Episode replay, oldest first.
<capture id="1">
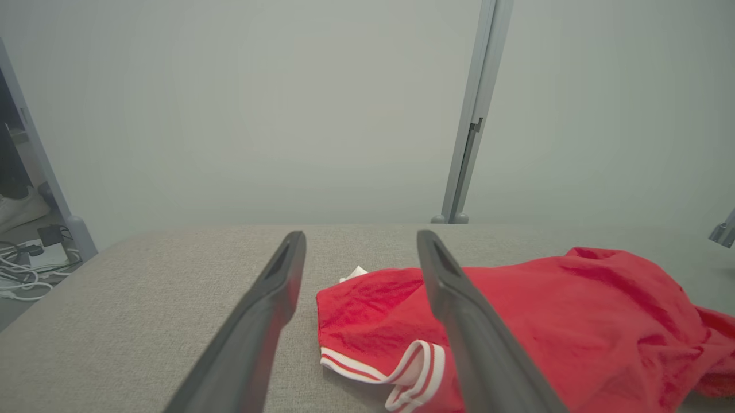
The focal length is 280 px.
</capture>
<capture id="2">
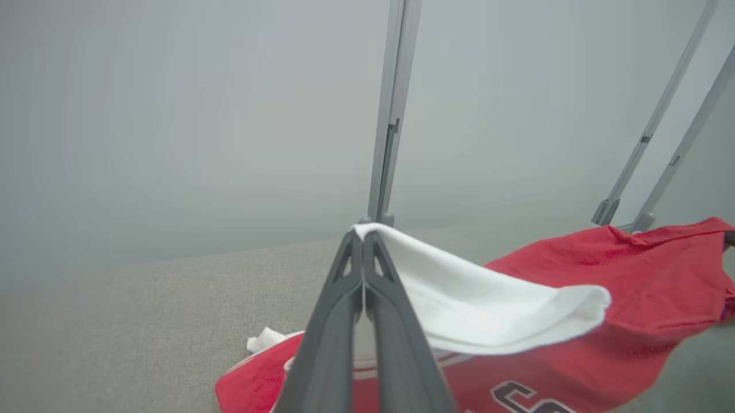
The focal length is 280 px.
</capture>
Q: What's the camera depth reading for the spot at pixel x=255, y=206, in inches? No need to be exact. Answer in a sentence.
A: That's 26 inches.
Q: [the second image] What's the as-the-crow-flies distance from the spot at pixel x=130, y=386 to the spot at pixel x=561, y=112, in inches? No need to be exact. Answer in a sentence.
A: It comes to 43 inches.
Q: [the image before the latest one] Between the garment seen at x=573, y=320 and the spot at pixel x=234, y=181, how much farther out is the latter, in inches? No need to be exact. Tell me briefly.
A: Roughly 18 inches farther from the camera.
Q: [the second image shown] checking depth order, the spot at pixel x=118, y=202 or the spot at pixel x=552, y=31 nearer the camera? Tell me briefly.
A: The spot at pixel x=118, y=202, it seems.
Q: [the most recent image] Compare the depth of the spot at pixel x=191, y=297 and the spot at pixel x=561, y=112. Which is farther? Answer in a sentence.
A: The spot at pixel x=561, y=112, it's more distant.
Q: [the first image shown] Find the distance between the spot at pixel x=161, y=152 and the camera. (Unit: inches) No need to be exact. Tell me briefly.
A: 25 inches or so.
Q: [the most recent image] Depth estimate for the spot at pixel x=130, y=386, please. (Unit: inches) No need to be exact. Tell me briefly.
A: 9 inches or so.
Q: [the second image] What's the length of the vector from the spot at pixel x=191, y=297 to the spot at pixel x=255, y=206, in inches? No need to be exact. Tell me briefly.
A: Around 14 inches, point to point.
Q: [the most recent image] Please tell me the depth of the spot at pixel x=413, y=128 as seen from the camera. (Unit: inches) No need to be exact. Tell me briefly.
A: Estimated at 28 inches.
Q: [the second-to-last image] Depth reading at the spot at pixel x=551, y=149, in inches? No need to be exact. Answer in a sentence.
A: I'd say 29 inches.
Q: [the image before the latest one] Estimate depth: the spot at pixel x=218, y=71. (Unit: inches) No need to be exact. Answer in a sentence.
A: It's about 23 inches away.
